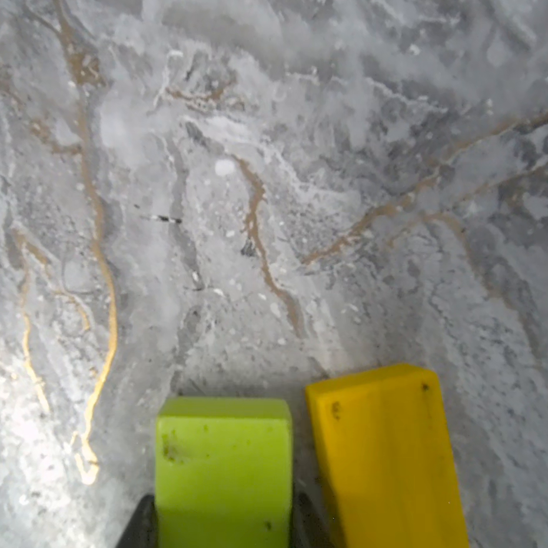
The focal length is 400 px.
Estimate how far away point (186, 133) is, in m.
0.10
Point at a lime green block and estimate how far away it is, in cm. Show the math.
Pixel: (222, 442)
Opposite edges: (159, 525), (288, 525)
Apparent size = 288 - 159 = 129 px
Physical size ~ 2.7 cm
Distance = focal length * physical size / apparent size = 400 * 2.7 / 129 = 8.4 cm
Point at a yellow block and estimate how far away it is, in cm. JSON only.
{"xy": [391, 491], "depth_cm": 9.1}
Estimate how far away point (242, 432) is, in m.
0.08
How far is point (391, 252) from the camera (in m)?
0.10
